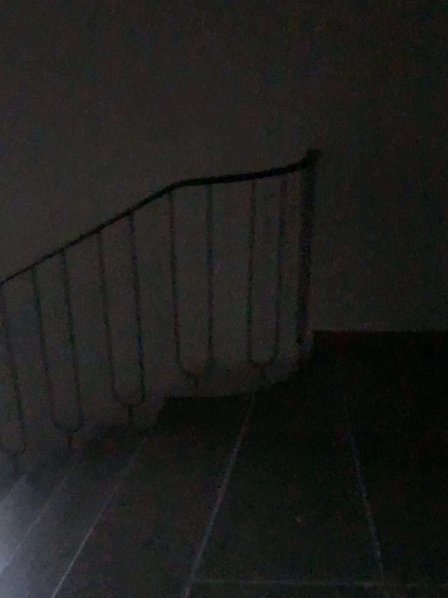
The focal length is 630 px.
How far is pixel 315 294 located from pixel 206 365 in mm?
620

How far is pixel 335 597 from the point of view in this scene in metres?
1.68

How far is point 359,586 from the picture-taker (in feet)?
5.61

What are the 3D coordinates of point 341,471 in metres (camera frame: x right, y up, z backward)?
(0.41, -0.60, -2.16)

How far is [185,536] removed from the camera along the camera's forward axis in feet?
6.24

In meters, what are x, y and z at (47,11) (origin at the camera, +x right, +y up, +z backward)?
(-0.69, 1.13, -2.53)

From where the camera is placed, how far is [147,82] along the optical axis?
8.57ft

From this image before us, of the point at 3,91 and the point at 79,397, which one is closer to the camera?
the point at 3,91

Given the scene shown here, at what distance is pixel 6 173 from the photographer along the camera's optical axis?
110 inches

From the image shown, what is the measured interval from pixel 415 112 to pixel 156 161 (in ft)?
3.59

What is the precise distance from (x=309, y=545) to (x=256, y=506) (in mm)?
226

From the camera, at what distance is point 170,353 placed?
3057mm

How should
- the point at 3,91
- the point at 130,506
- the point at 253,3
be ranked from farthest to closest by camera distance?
the point at 3,91 > the point at 253,3 > the point at 130,506

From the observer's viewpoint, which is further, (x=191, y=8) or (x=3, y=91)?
(x=3, y=91)

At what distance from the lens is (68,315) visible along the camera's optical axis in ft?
9.92

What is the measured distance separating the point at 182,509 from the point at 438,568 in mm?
789

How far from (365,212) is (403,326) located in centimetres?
61

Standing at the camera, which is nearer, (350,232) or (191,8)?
(191,8)

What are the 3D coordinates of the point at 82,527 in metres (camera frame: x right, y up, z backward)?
(-0.48, -0.77, -2.10)

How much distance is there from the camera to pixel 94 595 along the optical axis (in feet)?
5.57

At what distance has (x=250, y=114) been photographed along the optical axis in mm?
2635

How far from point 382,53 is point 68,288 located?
1712mm

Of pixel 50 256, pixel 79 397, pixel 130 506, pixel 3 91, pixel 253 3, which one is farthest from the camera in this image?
pixel 79 397
